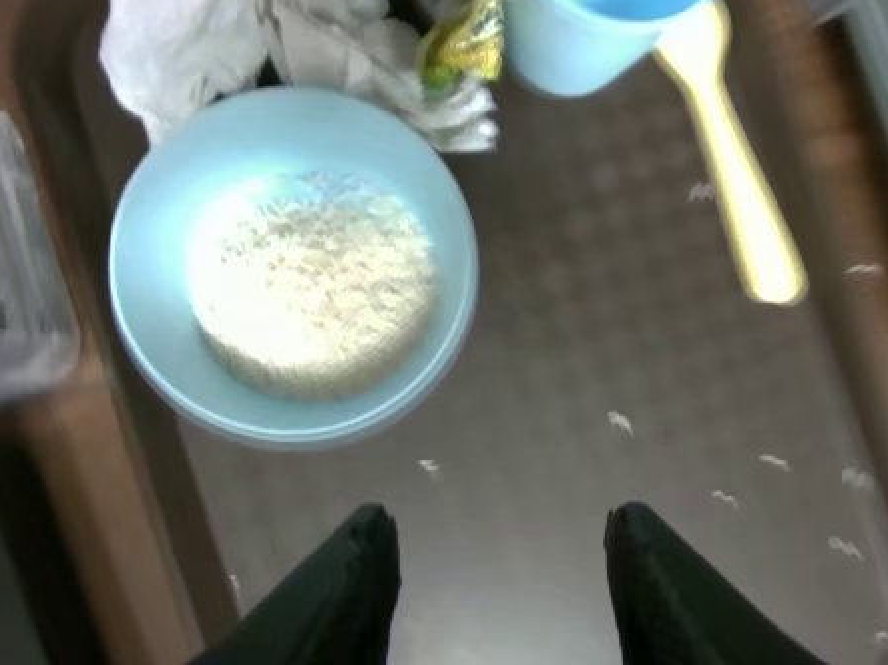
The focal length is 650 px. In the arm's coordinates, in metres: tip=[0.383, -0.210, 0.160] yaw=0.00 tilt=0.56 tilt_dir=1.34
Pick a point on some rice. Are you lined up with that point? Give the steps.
Rice: pixel (313, 275)
Spot straight below the gripper: (433, 426)
Error right in the picture ≈ -0.049 m
Error up in the picture ≈ 0.059 m
Picture right, in the arm's axes = (cos(yaw), sin(yaw)) = (cos(0.00), sin(0.00)) = (1.000, 0.000)
Picture up, in the arm's axes = (-sin(yaw), cos(yaw)) = (0.000, 1.000)
Move = error right · picture right + error up · picture up = -0.049 · (1.000, 0.000) + 0.059 · (0.000, 1.000) = (-0.049, 0.059) m
Target = tip + move = (0.383, -0.210) + (-0.049, 0.059) = (0.334, -0.151) m
Length of the move = √((-0.049)² + 0.059²) = 0.077 m
Lined up (within 0.02 m)? 0.077 ≥ 0.02, so no
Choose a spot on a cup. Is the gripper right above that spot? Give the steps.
Cup: pixel (632, 0)
Spot straight below the gripper: (433, 426)
Error right in the picture ≈ 0.060 m
Error up in the picture ≈ 0.148 m
Picture right, in the arm's axes = (cos(yaw), sin(yaw)) = (cos(0.00), sin(0.00)) = (1.000, 0.000)
Picture up, in the arm's axes = (-sin(yaw), cos(yaw)) = (0.000, 1.000)
Move = error right · picture right + error up · picture up = 0.060 · (1.000, 0.000) + 0.148 · (0.000, 1.000) = (0.060, 0.148) m
Target = tip + move = (0.383, -0.210) + (0.060, 0.148) = (0.443, -0.062) m
Length of the move = √(0.060² + 0.148²) = 0.160 m
Lined up (within 0.02 m)? 0.160 ≥ 0.02, so no
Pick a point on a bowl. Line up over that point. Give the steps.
Bowl: pixel (277, 130)
Spot straight below the gripper: (433, 426)
Error right in the picture ≈ -0.059 m
Error up in the picture ≈ 0.106 m
Picture right, in the arm's axes = (cos(yaw), sin(yaw)) = (cos(0.00), sin(0.00)) = (1.000, 0.000)
Picture up, in the arm's axes = (-sin(yaw), cos(yaw)) = (0.000, 1.000)
Move = error right · picture right + error up · picture up = -0.059 · (1.000, 0.000) + 0.106 · (0.000, 1.000) = (-0.059, 0.106) m
Target = tip + move = (0.383, -0.210) + (-0.059, 0.106) = (0.324, -0.104) m
Length of the move = √((-0.059)² + 0.106²) = 0.121 m
Lined up before moving (within 0.02 m)? 0.121 ≥ 0.02, so no
